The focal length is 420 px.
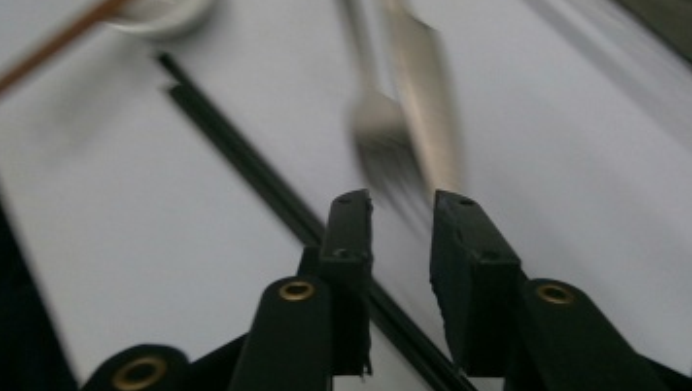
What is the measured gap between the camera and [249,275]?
0.501 feet

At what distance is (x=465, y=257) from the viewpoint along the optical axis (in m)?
0.070

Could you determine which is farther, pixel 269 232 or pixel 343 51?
pixel 343 51

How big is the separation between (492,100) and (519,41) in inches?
1.29

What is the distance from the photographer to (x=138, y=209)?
166mm

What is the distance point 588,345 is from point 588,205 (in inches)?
4.41

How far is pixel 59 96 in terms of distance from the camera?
19.0cm

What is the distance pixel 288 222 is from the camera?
0.519ft

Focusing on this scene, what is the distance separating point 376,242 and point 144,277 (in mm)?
85

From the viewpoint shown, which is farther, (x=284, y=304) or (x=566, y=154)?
(x=566, y=154)

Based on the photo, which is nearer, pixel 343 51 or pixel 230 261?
pixel 230 261

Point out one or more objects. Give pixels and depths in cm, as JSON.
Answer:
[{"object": "metal fork", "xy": [380, 125], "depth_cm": 16.8}]

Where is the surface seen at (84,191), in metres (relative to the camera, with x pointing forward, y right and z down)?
(0.171, -0.104, -0.002)

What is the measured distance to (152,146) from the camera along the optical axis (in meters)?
0.176

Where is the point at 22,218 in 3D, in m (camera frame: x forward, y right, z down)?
(0.170, -0.128, 0.009)

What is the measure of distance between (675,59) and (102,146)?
242 mm

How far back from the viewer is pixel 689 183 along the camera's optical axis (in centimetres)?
15.2

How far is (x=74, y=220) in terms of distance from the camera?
167 mm
